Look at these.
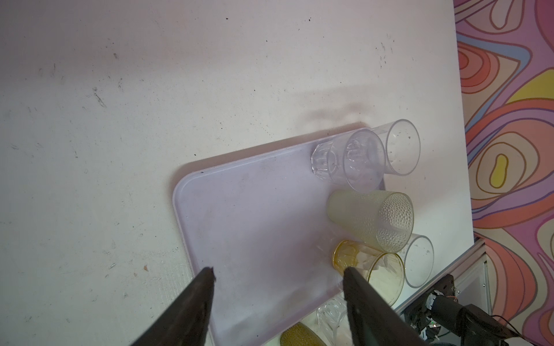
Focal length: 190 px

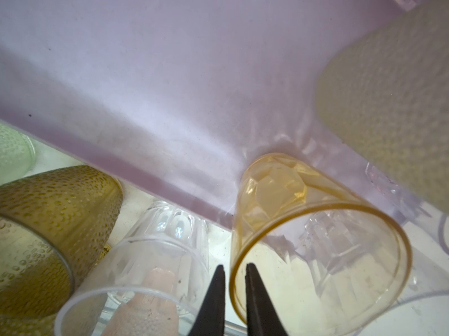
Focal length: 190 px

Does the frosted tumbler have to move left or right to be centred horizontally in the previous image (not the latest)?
Left.

